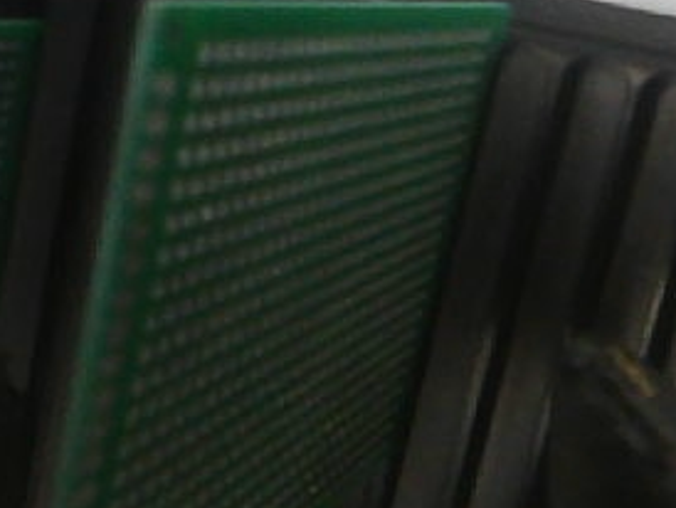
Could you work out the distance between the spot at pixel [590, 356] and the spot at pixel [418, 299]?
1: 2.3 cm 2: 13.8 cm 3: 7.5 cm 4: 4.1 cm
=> 4
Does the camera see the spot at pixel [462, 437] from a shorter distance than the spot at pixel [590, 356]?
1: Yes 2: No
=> 2
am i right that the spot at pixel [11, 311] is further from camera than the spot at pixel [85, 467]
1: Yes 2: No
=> 1
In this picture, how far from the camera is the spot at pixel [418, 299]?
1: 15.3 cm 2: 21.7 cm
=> 1
